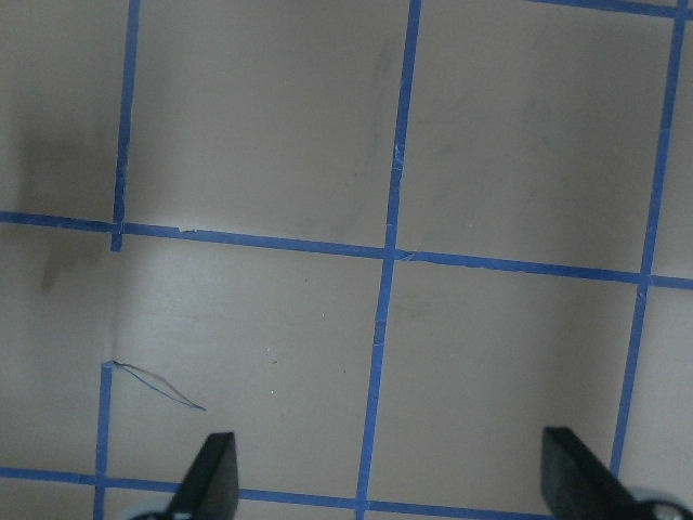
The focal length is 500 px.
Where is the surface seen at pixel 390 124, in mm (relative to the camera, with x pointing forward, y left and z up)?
(449, -37, 121)

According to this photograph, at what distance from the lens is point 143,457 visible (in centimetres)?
47.1

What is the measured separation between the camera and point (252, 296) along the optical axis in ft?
1.509

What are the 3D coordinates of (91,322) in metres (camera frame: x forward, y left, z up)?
(0.459, 0.235, -0.057)

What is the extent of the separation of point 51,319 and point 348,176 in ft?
0.984

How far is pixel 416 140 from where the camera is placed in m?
0.451

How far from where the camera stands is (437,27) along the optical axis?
1.451 feet

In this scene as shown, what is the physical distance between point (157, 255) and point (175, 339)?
0.259 feet

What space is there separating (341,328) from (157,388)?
17.9 centimetres

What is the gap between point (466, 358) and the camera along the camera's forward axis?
46.9 centimetres

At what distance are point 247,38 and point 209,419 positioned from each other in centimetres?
34.6

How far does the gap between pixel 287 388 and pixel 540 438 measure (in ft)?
0.802

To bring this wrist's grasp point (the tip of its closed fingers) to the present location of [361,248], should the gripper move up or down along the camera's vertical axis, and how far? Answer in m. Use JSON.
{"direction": "up", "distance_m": 0.068}

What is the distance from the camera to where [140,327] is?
461 millimetres

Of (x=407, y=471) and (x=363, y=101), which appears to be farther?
(x=407, y=471)

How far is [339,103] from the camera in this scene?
446 mm

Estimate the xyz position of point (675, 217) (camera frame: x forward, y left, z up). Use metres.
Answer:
(0.461, -0.300, 0.039)

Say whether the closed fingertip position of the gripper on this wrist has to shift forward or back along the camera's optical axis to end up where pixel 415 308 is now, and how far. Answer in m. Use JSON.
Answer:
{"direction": "forward", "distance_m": 0.304}

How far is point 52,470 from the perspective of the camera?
18.53 inches

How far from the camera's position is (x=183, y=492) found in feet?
0.370

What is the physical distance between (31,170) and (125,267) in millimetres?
117

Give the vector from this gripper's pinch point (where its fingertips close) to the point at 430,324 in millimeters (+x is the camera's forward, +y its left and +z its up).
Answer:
(305, -64, -2)

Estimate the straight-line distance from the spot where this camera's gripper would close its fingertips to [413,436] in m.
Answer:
0.336

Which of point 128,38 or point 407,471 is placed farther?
point 407,471
